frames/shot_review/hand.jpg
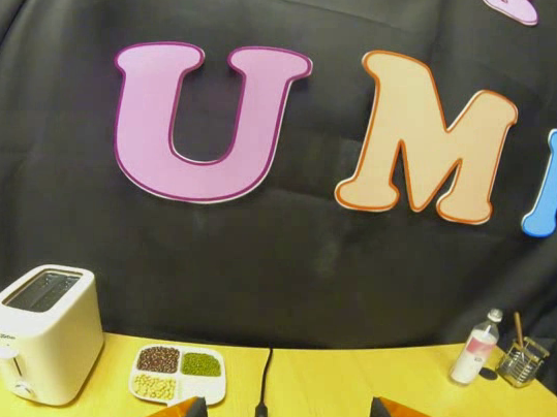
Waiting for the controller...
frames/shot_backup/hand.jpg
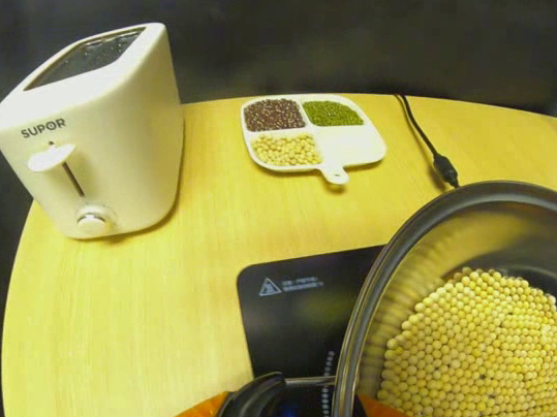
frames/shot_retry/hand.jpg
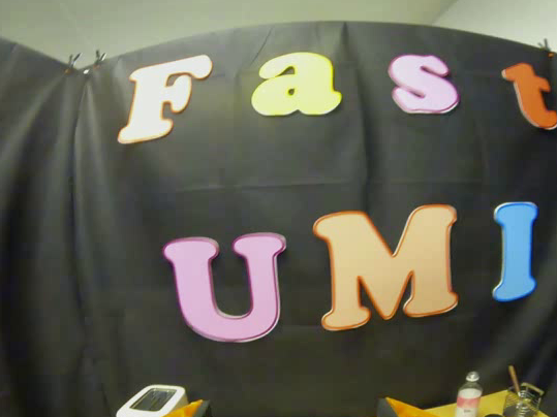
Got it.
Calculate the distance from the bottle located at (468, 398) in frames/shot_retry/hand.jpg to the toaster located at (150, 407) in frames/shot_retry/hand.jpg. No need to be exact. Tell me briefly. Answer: Around 75 cm, point to point.
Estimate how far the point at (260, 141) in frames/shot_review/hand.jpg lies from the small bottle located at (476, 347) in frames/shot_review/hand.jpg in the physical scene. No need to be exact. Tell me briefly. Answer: 56 cm or so.
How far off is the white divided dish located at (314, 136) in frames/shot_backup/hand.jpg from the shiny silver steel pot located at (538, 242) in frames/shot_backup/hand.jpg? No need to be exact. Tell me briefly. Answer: Best guess: 26 cm.
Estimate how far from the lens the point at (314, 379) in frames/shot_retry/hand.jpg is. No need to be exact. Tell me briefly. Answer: 72 cm.
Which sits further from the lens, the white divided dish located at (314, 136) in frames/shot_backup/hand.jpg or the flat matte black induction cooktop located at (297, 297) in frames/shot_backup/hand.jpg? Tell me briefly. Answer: The white divided dish, it's more distant.
